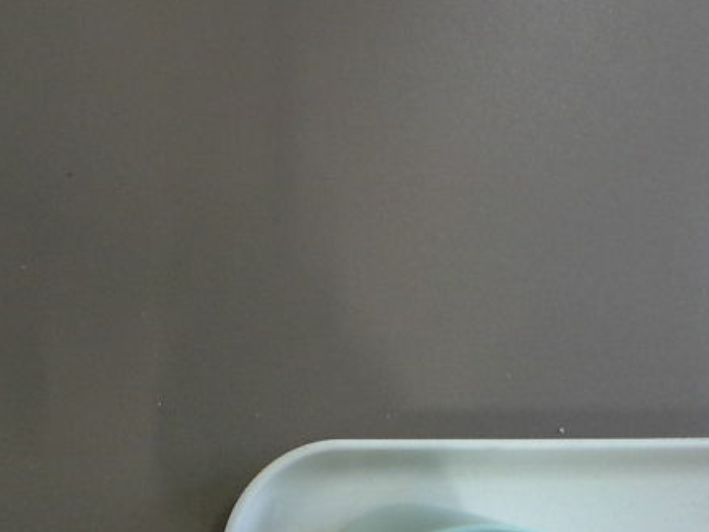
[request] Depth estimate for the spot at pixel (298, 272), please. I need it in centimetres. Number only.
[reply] 24.4
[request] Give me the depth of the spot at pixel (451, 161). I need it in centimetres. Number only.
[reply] 25.6
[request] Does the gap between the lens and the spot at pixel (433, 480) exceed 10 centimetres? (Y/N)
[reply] Y
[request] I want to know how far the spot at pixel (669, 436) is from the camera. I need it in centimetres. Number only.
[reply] 25.4
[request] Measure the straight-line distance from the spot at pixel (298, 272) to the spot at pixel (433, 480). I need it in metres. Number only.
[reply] 0.078
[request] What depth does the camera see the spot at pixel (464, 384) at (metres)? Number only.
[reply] 0.247
